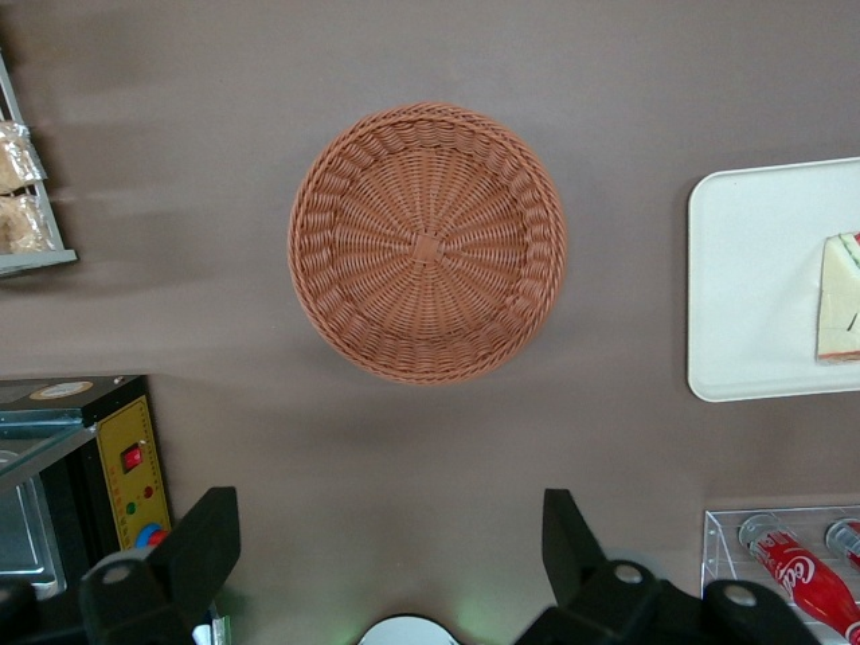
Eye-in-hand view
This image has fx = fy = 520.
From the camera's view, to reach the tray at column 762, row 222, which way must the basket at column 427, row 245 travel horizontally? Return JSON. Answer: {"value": "right"}
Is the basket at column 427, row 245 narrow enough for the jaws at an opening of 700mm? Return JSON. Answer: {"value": true}
